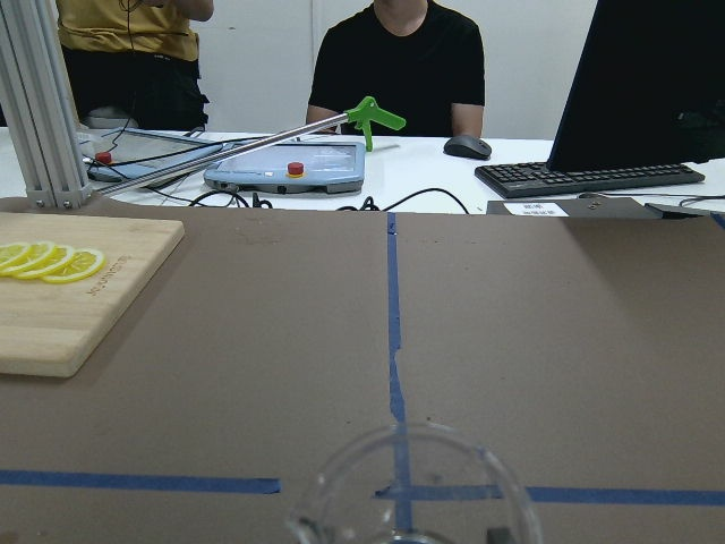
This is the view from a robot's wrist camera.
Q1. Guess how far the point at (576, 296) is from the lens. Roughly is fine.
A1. The camera is 19 in from the point at (576, 296).

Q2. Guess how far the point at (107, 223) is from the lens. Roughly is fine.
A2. The camera is 22 in from the point at (107, 223).

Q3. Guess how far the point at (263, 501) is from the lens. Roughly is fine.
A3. The camera is 12 in from the point at (263, 501).

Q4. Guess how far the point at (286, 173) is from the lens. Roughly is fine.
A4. The camera is 38 in from the point at (286, 173).

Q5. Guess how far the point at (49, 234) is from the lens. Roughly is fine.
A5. The camera is 21 in from the point at (49, 234).

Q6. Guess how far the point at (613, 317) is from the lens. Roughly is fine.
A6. The camera is 18 in from the point at (613, 317).

